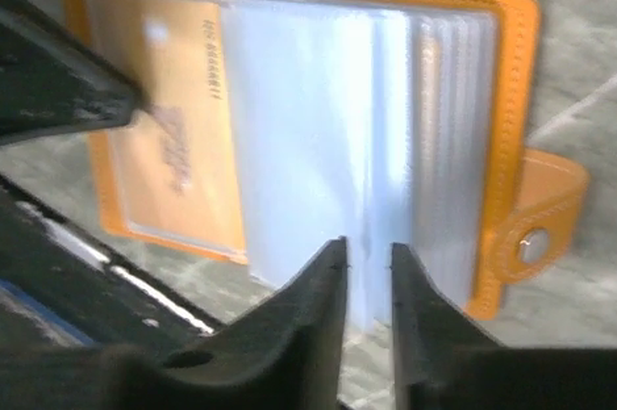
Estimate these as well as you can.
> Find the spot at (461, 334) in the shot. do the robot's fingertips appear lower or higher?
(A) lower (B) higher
(B) higher
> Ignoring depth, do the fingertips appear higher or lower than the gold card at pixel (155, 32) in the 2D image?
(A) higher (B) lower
(B) lower
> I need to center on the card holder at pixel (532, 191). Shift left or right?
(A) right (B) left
(A) right
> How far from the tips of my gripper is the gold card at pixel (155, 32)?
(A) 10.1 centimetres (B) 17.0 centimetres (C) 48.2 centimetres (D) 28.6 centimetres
(A) 10.1 centimetres
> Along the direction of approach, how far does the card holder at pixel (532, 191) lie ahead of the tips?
2.2 centimetres.
